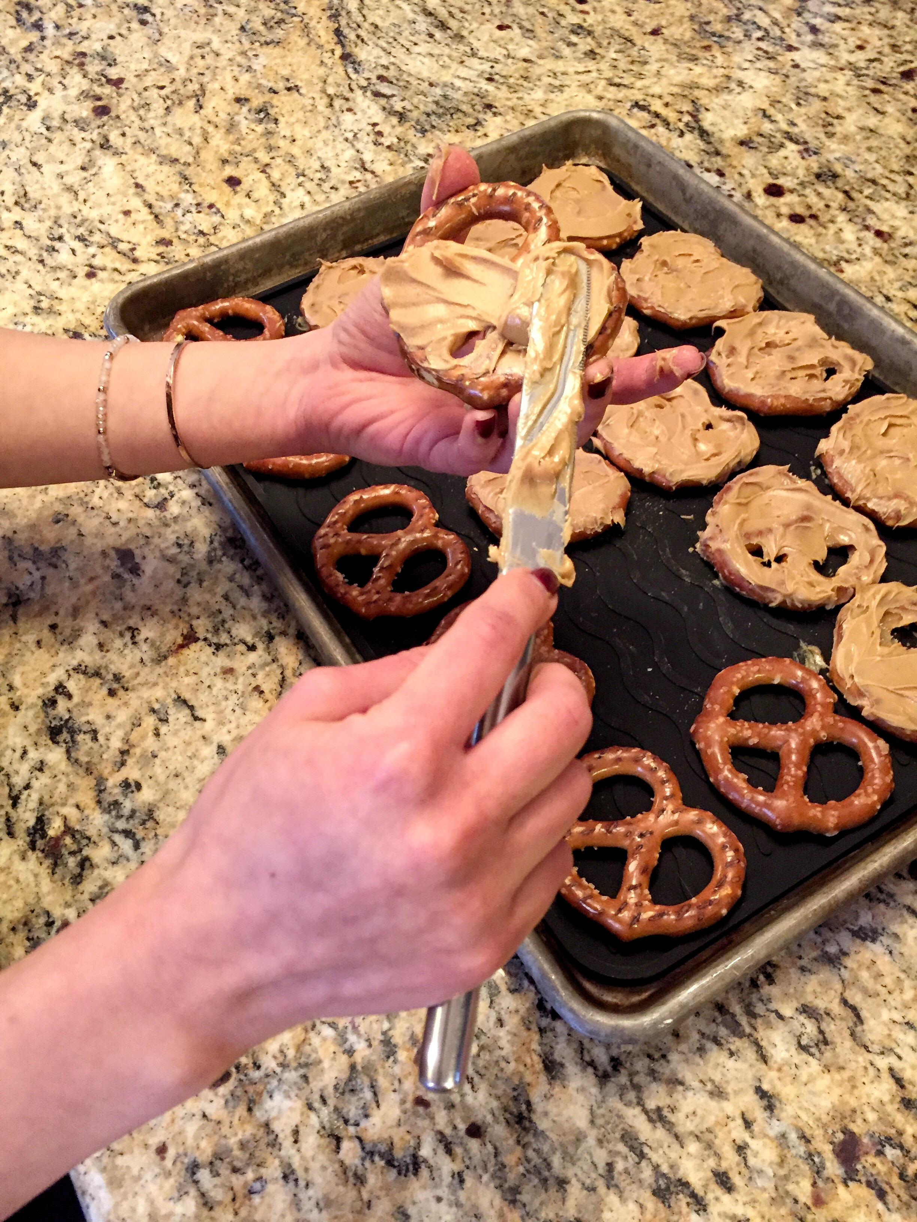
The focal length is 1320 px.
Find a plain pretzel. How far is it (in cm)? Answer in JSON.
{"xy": [789, 750], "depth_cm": 44.1}
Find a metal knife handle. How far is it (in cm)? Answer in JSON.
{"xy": [462, 1007], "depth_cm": 30.6}
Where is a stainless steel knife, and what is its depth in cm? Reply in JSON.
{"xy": [523, 550], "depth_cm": 31.9}
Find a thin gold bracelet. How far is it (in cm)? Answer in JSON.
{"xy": [105, 407], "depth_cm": 44.4}
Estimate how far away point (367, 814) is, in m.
0.272
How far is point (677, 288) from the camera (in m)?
0.559
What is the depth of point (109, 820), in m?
0.425
